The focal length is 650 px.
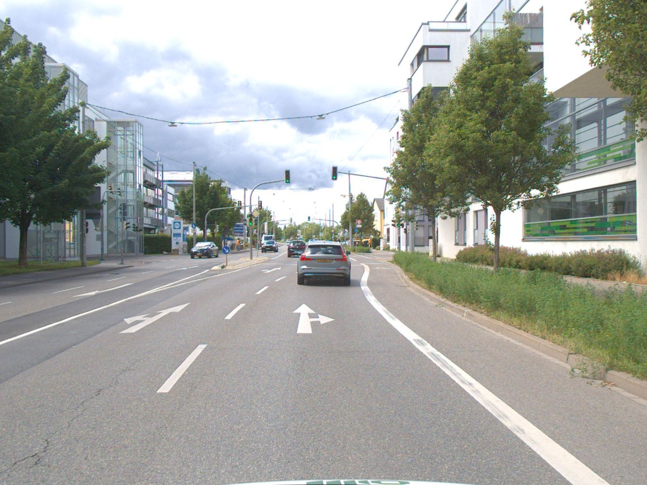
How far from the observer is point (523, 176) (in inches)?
705

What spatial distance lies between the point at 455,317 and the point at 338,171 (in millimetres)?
34413

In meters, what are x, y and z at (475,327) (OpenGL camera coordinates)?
(2.78, -1.48, -11.92)

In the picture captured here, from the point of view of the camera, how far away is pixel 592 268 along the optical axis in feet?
80.1

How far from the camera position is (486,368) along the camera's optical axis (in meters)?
7.97

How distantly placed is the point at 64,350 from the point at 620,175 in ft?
73.8

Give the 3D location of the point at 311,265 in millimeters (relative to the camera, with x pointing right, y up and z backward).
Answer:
(-383, -725, -21589)

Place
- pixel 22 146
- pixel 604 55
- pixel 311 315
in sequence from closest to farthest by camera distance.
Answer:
pixel 604 55
pixel 311 315
pixel 22 146

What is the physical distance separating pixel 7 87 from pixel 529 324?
28.9 metres

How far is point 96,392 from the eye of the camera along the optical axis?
6591 mm

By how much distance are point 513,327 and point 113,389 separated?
6.90 m

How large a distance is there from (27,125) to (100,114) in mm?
44517

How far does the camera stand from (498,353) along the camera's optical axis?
9178mm

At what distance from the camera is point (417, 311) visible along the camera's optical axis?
47.3ft

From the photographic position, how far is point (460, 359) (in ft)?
28.6

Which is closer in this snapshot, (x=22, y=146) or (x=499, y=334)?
(x=499, y=334)

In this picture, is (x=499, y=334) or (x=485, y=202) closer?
(x=499, y=334)

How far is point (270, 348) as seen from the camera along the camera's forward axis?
9346mm

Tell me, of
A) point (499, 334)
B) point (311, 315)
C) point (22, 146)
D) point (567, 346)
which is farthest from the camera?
point (22, 146)

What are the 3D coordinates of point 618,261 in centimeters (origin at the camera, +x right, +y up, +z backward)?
(1048, -64, -2317)

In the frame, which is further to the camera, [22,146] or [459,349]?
[22,146]

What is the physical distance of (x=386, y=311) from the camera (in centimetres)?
1440

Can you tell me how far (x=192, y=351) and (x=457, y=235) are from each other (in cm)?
4428
